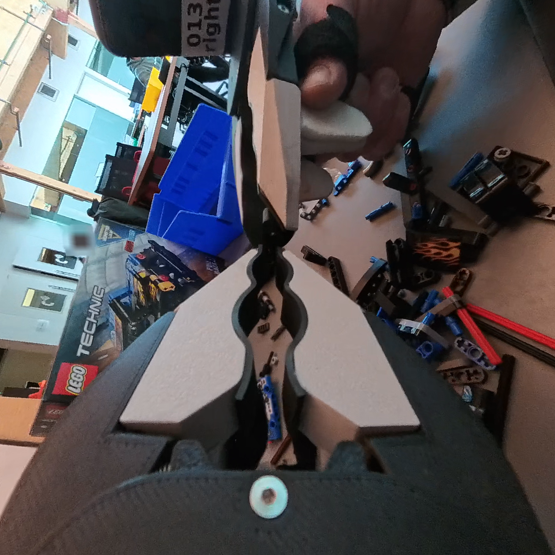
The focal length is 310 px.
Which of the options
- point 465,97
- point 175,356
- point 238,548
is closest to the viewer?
point 238,548

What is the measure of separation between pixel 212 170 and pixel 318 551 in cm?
64.4

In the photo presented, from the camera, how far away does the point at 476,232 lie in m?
0.186

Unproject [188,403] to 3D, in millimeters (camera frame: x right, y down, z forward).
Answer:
(-20, 28, 67)

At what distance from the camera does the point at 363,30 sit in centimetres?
17.3

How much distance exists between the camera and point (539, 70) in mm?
183

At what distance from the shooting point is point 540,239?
160 mm

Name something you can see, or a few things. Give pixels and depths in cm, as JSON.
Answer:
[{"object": "toy set box", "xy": [112, 314], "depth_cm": 32.1}]

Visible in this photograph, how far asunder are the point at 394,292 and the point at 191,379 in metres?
0.167

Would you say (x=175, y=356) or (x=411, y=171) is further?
(x=411, y=171)

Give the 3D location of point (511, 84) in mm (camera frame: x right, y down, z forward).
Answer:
(143, -118, 195)

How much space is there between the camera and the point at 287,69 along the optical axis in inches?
5.43

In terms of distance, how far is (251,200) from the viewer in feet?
0.545

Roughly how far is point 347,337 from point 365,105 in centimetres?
15.8

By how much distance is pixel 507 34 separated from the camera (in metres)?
0.206

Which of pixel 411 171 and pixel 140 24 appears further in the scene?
pixel 411 171

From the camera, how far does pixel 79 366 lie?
269 mm

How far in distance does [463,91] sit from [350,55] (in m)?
0.120
